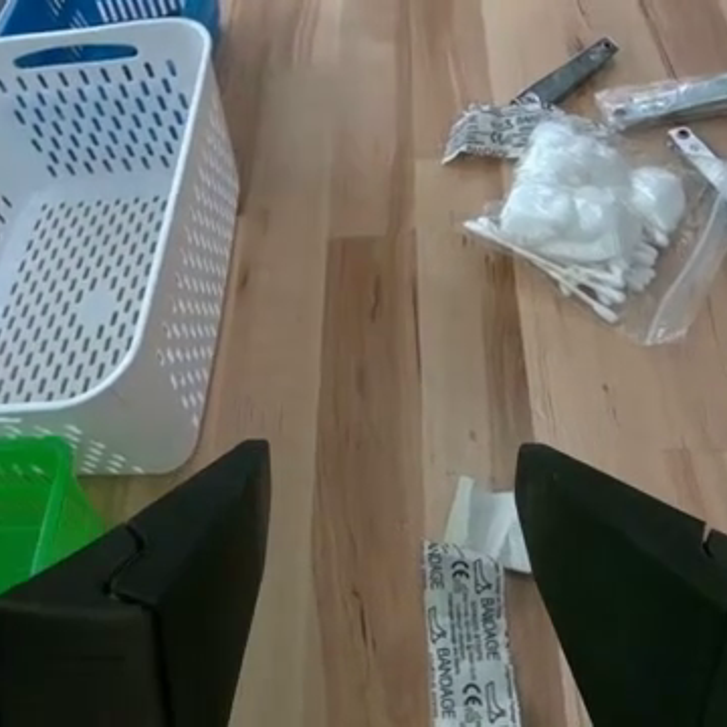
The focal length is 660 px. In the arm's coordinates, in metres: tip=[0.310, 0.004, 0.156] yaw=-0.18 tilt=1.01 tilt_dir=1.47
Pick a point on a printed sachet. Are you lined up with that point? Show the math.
Printed sachet: at (471, 637)
Where the gripper would land if lowered vertically: (428, 680)
Gap right in the image ≈ 0.017 m
Gap up in the image ≈ 0.013 m
Image right, in the arm's axes = (cos(yaw), sin(yaw)) = (cos(-0.18), sin(-0.18)) = (0.984, -0.179)
Image up, in the arm's axes = (-sin(yaw), cos(yaw)) = (0.179, 0.984)
Move = gap right · image right + gap up · image up = 0.017 · (0.984, -0.179) + 0.013 · (0.179, 0.984) = (0.019, 0.010) m
Goal = tip + move = (0.310, 0.004) + (0.019, 0.010) = (0.329, 0.014) m
Distance to move = √(0.019² + 0.010²) = 0.021 m
Lined up (within 0.02 m)? 0.021 ≥ 0.02, so no
